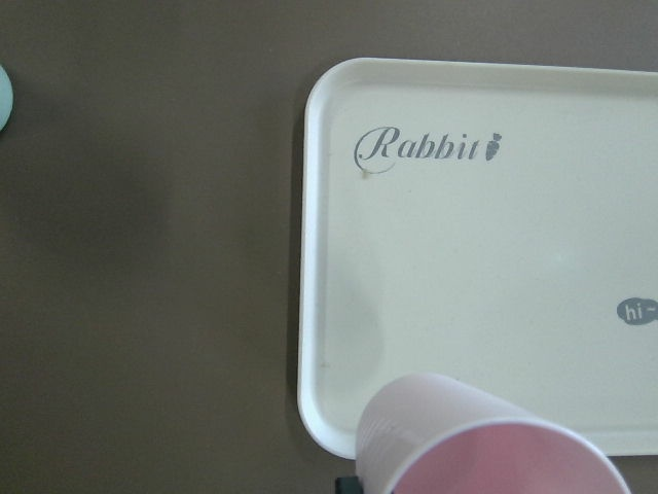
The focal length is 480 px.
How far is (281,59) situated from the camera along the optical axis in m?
0.28

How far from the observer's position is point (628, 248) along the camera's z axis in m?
0.29

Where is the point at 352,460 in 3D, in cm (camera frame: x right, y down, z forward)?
(1.3, 12.0, 27.2)

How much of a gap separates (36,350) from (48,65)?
160 mm

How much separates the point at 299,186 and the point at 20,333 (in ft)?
0.57

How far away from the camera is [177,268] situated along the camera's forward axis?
269mm

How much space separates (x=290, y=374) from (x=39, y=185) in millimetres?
175

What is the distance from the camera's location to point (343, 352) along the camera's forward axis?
0.27 metres

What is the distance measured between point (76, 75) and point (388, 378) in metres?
0.25

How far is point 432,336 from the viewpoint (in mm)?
277

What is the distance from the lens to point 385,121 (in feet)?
0.92

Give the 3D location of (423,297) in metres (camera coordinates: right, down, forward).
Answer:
(0.054, 0.028, 0.277)

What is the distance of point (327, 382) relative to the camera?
0.27 metres

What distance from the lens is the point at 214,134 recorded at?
0.898 ft

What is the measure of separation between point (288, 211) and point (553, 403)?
19.2cm

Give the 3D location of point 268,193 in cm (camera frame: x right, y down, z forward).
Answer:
(-3.5, -3.2, 27.5)

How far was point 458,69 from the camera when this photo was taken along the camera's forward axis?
278 millimetres

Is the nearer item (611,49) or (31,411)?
(31,411)

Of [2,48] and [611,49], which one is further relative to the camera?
[611,49]

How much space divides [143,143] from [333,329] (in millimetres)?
151

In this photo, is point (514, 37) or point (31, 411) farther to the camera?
point (514, 37)
